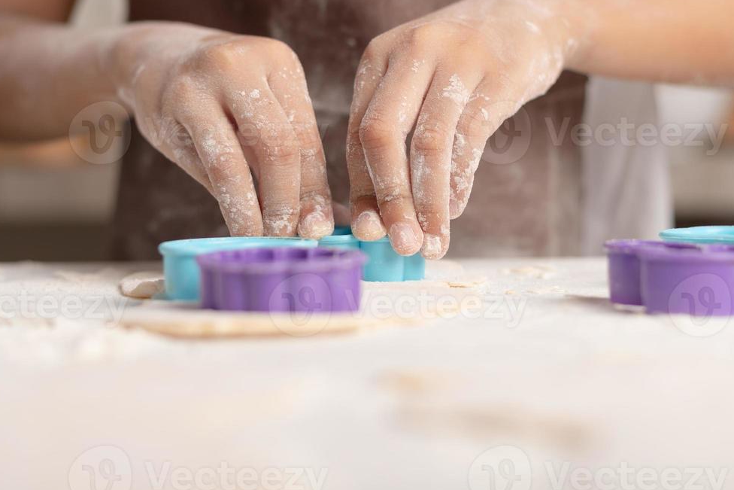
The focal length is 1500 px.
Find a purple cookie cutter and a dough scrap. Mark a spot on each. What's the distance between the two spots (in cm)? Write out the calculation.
Purple cookie cutter: at (281, 280), depth ~ 66.6 cm
Dough scrap: at (241, 324), depth ~ 65.7 cm
Offset in the image plane ~ 2.5 cm
Depth offset = 66.6 - 65.7 = 0.9 cm
Total distance = sqrt(offset in the image plane**2 + depth offset**2) = sqrt(2.5**2 + 0.9**2) = 2.7 cm
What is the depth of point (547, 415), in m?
0.590
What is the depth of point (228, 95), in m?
0.810
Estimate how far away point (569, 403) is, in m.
0.593
